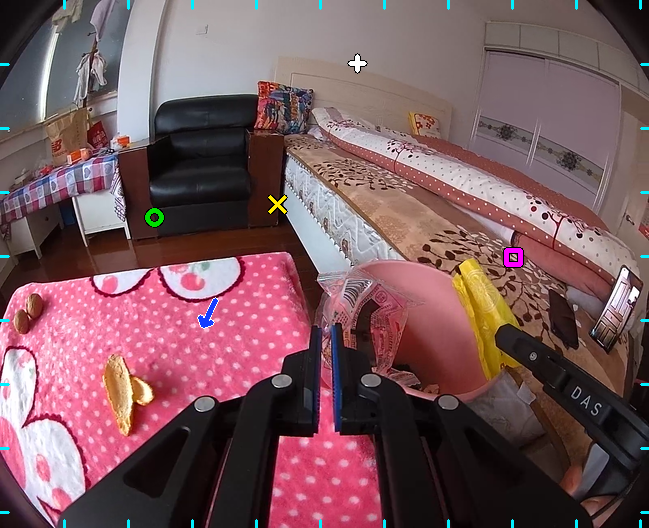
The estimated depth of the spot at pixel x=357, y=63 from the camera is 1.5 m.
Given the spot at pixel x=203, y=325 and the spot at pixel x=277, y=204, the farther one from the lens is the spot at pixel x=277, y=204.
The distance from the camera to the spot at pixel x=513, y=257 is 0.4 m.
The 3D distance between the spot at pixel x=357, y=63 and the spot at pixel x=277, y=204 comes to 1.4 m.
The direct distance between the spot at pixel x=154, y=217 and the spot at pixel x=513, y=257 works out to 1.5 m.
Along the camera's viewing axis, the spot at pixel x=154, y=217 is 1.1 m out.
